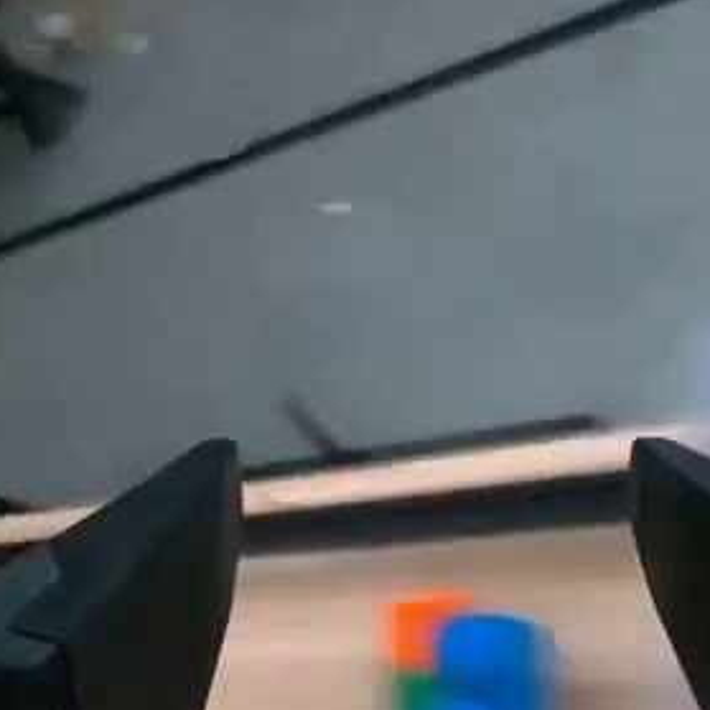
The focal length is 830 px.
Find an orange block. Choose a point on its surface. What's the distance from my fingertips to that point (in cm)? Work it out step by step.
Where the fingertips would meet: at (446, 470), depth ≈ 10.9 cm
Orange block: at (416, 617), depth ≈ 38.2 cm
Ahead = object depth - fingertip depth = 38.2 - 10.9 = 27.3 cm
Right of the fingertips ≈ 1.2 cm
Down from the fingertips ≈ 11.4 cm
Total distance = sqrt(ahead^2 + right^2 + down^2) = sqrt(27.3^2 + 1.2^2 + 11.4^2) = 29.6 cm
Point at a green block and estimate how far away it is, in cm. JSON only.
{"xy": [410, 685], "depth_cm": 36.7}
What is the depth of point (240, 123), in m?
2.37
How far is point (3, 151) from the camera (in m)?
3.15
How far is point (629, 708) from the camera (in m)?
0.34
